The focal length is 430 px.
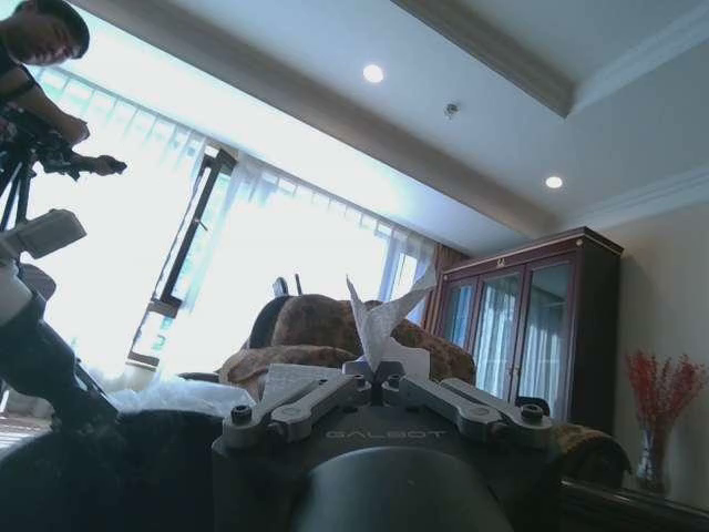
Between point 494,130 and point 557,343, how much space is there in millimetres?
1522

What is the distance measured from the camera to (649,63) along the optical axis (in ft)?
7.371

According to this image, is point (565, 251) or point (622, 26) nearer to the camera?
point (622, 26)

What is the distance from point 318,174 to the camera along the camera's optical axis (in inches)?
148.85

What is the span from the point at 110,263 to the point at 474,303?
2.977 metres

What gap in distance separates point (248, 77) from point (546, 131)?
2.021m

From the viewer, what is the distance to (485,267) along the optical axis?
381.0cm

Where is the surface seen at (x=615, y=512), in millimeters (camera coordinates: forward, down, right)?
(596, 339, 370)

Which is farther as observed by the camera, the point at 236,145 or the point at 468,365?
the point at 236,145

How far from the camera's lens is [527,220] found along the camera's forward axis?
3865 mm

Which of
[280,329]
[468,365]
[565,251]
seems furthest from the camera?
[565,251]

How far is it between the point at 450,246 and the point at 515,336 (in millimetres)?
1454

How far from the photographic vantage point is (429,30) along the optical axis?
7.758ft

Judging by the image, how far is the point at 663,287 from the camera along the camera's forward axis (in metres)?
2.813

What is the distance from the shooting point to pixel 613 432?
2732mm

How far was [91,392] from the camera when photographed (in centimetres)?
36.9

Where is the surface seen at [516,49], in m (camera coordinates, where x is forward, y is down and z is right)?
(2.479, -1.268, 0.968)

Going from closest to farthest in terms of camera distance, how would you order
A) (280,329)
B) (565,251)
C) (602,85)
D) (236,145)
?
(280,329)
(602,85)
(565,251)
(236,145)

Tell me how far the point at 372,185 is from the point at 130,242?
199.1 centimetres

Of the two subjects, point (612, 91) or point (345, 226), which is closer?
point (612, 91)

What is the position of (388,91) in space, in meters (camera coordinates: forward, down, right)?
(2.890, -1.188, 0.263)

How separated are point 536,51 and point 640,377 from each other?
6.482 feet

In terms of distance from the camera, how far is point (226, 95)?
2992mm
